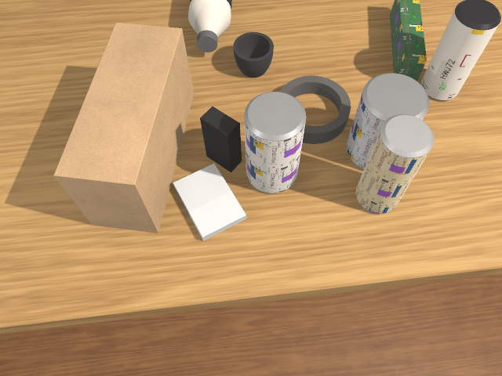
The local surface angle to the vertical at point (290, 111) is 90°.
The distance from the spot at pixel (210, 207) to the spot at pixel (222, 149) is 2.8in.
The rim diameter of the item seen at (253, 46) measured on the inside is 1.9in.
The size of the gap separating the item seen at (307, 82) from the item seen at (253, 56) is 1.7in.
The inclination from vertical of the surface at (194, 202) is 90°.
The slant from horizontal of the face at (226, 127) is 0°.
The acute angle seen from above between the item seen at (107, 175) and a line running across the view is 82°.
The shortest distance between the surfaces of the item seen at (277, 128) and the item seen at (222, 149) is 0.4in.
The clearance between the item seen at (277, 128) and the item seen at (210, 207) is 1.1in.
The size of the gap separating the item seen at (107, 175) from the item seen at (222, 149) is 1.5in.
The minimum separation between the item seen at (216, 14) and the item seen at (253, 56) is 1.0in.
